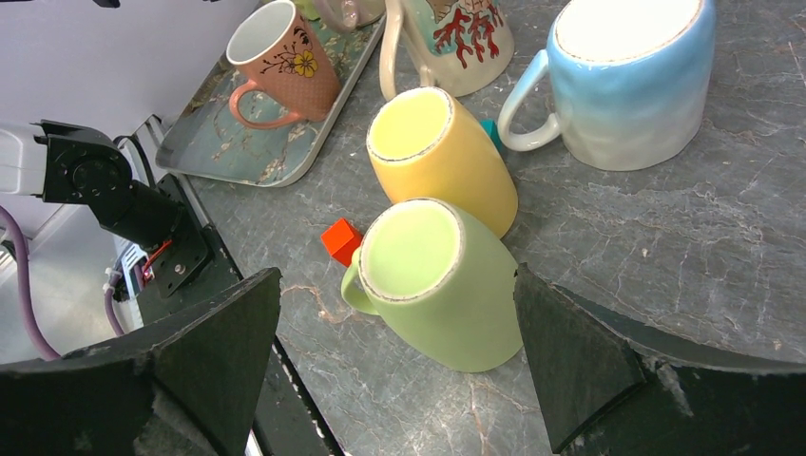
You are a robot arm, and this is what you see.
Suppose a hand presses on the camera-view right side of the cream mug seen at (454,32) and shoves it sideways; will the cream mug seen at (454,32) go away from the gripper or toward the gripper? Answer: toward the gripper
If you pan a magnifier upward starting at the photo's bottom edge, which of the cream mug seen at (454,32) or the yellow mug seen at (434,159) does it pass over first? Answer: the yellow mug
